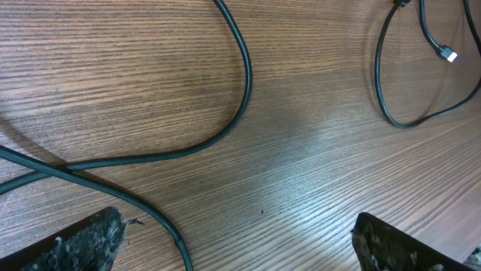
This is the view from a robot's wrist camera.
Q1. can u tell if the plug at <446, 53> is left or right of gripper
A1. right

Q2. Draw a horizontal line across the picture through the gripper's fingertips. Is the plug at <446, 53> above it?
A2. yes

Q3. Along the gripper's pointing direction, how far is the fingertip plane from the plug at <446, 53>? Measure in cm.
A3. 32

